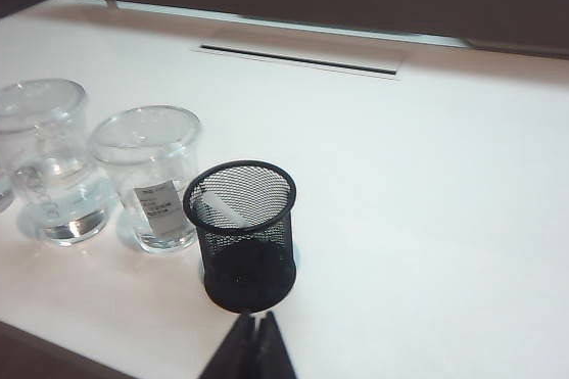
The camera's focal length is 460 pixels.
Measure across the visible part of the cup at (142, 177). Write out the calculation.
Actual size ≈ 13.5 cm
Opposite edges: (139, 244), (146, 106)
Size in the image = √((146 - 139)² + (244 - 106)²) = 138 px
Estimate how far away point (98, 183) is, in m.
0.47
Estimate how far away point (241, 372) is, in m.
0.08
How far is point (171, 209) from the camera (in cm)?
42.1
